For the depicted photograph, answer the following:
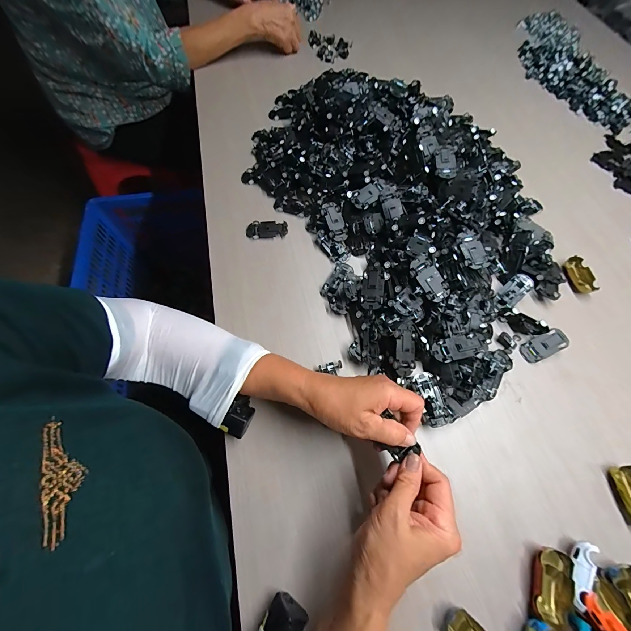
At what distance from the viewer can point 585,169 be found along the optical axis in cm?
57.3

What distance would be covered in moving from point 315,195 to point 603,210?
541 millimetres

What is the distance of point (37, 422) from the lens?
0.171 metres

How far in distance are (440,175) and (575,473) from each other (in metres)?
0.436

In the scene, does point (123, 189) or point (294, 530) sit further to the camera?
point (123, 189)

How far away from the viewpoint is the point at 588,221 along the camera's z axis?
513mm

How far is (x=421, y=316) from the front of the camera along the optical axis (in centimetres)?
38.1

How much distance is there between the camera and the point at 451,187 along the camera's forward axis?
0.425 m

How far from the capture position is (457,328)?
39.1 centimetres

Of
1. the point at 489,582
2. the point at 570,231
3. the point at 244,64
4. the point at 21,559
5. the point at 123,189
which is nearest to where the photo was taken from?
the point at 21,559

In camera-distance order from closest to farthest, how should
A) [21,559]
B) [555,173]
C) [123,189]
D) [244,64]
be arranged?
[21,559] → [555,173] → [244,64] → [123,189]

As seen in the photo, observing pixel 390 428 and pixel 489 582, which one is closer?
pixel 390 428

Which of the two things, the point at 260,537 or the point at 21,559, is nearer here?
the point at 21,559

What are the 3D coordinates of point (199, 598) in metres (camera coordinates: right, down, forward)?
(-0.079, 0.193, 0.197)

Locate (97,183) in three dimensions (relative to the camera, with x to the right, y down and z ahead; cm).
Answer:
(-78.9, -47.5, 101.5)

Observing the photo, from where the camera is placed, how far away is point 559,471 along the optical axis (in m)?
0.357

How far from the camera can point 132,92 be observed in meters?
0.847

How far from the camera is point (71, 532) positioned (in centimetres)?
15.8

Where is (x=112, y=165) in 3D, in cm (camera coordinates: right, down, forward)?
(-69.9, -51.5, 96.5)

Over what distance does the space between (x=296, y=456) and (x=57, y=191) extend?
1.406m

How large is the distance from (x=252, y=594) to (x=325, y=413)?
0.189 m

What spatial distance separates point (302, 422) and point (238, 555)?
142 millimetres

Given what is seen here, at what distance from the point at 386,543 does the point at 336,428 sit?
0.318 ft
